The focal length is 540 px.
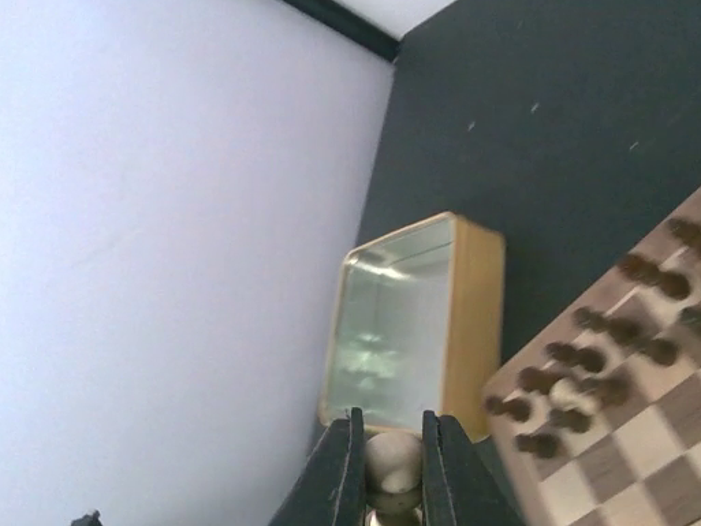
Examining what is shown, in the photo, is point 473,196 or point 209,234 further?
point 209,234

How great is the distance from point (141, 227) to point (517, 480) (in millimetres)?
496

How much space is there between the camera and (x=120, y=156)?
2.075 ft

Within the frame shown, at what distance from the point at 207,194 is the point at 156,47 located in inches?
7.37

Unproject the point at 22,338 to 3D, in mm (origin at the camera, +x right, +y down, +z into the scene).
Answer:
(-345, 79, 576)

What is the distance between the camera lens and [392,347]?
56.9 cm

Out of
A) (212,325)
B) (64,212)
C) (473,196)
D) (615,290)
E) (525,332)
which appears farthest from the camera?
(212,325)

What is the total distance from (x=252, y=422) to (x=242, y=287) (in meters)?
0.174

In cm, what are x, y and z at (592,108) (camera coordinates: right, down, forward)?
(19.5, -12.4, 41.8)

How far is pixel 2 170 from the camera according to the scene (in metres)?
0.575

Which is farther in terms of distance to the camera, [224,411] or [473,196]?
[224,411]

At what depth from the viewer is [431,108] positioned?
633 millimetres

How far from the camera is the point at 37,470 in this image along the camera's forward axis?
1.896 ft

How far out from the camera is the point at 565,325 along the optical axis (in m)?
0.355

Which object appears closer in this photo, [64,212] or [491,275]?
[491,275]

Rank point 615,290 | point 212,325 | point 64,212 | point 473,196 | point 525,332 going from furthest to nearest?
point 212,325 > point 64,212 > point 473,196 > point 525,332 > point 615,290

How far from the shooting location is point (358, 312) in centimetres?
58.1

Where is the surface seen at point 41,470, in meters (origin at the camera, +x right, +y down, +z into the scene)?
(-0.327, 0.220, 0.579)

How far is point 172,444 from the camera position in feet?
2.120

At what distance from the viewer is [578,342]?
342 mm

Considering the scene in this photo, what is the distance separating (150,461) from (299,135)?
454 millimetres

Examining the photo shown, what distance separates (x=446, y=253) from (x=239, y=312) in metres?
0.301
